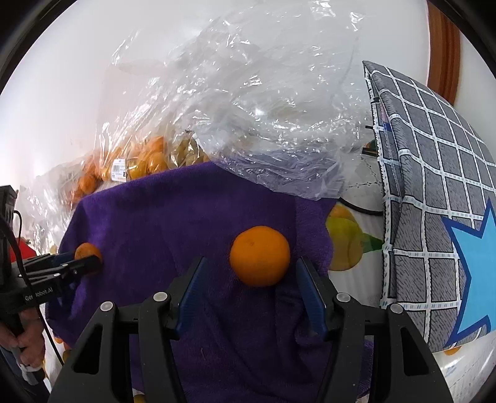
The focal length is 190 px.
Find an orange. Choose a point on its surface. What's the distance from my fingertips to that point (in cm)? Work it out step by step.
Where the fingertips would meet: pixel (253, 263), depth: about 12.9 cm
Orange: pixel (260, 254), depth: about 11.7 cm
Ahead = object depth - fingertip depth = 11.7 - 12.9 = -1.2 cm
Right of the fingertips: about 0.4 cm
Down from the fingertips: about -1.0 cm
Distance = sqrt(ahead^2 + right^2 + down^2) = sqrt((-1.2)^2 + 0.4^2 + (-1.0)^2) = 1.6 cm
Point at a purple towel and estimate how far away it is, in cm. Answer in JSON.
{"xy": [250, 346], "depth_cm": 10.8}
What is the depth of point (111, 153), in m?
0.262
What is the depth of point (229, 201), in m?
0.184
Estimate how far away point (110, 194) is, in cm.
20.6
